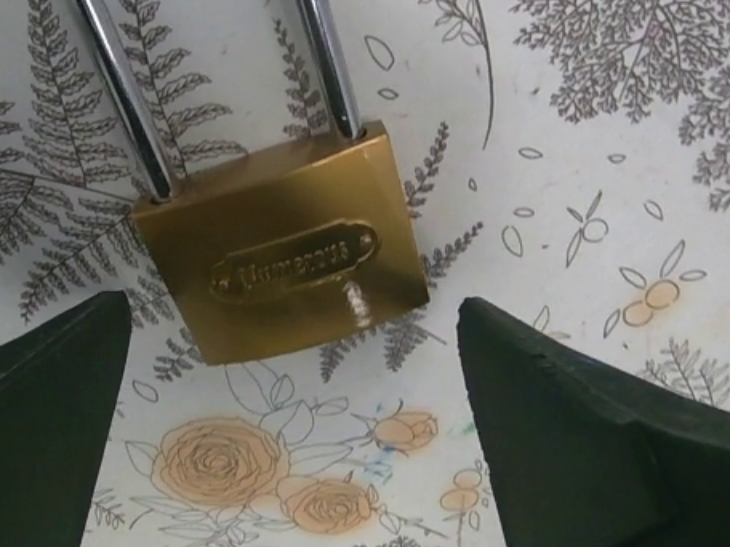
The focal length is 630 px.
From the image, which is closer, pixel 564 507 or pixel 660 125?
pixel 564 507

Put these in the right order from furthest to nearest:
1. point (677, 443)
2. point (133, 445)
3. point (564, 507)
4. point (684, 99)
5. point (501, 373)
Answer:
point (133, 445) > point (684, 99) > point (501, 373) > point (564, 507) > point (677, 443)

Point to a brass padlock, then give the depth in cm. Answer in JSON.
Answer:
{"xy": [285, 250], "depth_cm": 13.5}

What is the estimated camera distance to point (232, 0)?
119 millimetres

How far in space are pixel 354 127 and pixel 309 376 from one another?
0.245 ft

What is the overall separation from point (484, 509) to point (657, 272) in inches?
3.86

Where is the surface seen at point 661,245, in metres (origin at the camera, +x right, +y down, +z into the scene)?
(0.076, -0.007, 0.169)

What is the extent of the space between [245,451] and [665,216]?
5.18 inches

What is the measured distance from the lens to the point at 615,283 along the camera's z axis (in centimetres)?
17.4

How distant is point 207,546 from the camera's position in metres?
0.210

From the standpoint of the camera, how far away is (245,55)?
0.126 meters

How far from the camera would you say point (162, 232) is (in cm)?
12.9

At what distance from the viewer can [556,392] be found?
0.325 ft

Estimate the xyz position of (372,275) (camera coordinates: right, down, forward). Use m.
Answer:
(0.001, 0.000, 0.141)

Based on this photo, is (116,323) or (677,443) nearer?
(677,443)

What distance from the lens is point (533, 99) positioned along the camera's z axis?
0.464ft

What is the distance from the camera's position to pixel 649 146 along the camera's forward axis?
153 millimetres

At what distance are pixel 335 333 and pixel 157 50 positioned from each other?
0.244ft
